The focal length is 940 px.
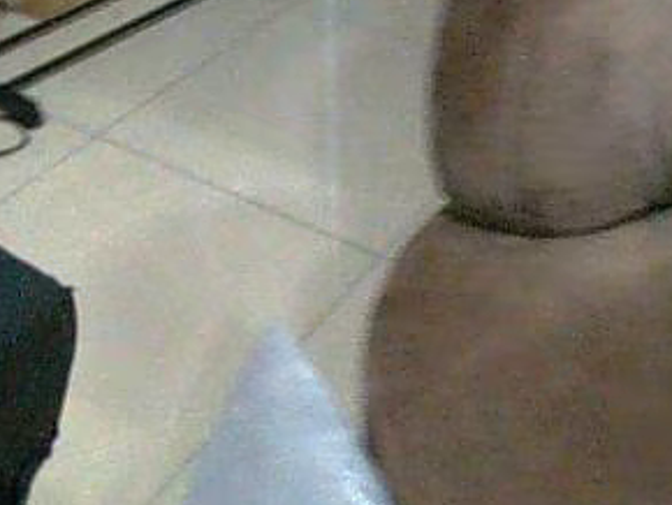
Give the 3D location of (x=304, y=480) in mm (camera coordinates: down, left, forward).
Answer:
(145, 20, 607)

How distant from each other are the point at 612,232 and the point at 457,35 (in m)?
0.195

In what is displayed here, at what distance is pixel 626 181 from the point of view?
0.713m

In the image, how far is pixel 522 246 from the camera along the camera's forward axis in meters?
0.710

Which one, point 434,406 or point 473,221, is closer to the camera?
point 434,406

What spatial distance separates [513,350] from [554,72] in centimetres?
19.4

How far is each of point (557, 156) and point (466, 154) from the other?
0.211 ft

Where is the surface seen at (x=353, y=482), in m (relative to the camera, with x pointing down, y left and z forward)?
(0.145, -0.011, 0.599)

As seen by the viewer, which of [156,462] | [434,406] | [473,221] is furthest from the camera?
[156,462]

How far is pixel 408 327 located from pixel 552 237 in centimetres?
13.9

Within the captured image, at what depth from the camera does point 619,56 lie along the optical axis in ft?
2.159

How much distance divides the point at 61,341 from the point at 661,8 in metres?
0.643

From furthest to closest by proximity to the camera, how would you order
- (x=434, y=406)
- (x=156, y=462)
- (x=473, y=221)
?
(x=156, y=462) > (x=473, y=221) > (x=434, y=406)

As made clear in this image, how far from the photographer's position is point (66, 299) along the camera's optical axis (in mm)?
94

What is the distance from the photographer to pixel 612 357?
603 mm

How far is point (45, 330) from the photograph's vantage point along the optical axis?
0.088 meters

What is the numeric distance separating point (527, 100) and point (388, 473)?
0.889ft

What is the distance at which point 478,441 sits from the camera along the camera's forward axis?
0.580m

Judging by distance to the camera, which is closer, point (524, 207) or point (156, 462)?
point (524, 207)

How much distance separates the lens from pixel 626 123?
26.92 inches

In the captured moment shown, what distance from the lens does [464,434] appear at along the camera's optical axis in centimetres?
58.7

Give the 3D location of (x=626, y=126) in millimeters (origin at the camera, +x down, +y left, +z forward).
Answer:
(-92, -211, 685)
